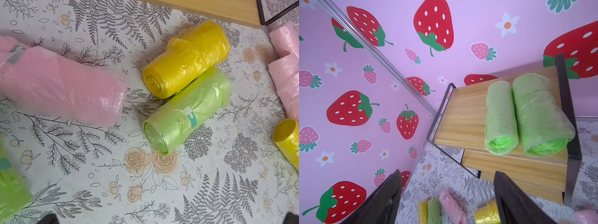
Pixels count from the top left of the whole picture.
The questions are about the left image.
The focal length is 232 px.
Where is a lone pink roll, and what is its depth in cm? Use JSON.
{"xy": [46, 79], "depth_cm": 22.1}
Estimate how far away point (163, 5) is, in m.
0.372
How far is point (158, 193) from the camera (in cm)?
29.8
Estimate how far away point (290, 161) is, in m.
0.399
